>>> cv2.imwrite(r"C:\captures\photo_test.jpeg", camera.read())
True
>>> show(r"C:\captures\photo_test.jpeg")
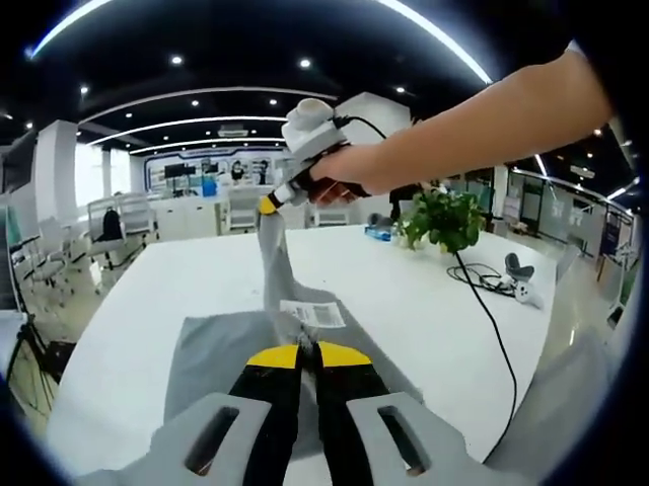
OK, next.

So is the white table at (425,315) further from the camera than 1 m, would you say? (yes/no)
No
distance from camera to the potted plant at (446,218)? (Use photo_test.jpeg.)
0.716 m
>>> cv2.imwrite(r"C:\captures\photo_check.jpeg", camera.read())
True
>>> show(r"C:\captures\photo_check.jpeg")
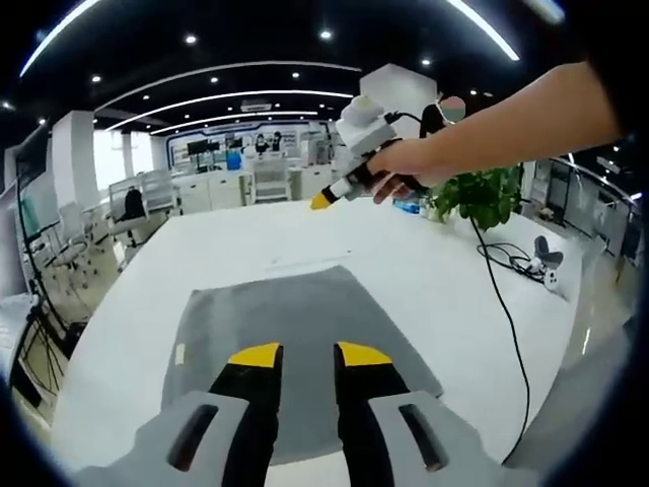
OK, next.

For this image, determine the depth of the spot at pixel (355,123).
0.251 m
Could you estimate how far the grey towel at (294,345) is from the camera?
0.304 m
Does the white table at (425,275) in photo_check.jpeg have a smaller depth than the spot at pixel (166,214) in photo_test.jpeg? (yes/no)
Yes
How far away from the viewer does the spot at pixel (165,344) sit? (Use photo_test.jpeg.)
0.312 m
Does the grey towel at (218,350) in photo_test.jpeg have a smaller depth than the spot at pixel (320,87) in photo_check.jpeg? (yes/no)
Yes
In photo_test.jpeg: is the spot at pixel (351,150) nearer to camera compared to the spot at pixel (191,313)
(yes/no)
Yes
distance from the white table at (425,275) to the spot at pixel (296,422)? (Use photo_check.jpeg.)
0.426 m
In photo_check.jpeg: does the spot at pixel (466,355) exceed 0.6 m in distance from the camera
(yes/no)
No
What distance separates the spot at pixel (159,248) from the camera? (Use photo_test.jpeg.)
0.812 m
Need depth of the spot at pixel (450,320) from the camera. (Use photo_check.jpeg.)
0.334 m
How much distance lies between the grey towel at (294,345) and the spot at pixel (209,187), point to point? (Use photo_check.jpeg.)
2.608 m
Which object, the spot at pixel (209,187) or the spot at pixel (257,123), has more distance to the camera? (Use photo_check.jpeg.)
The spot at pixel (257,123)
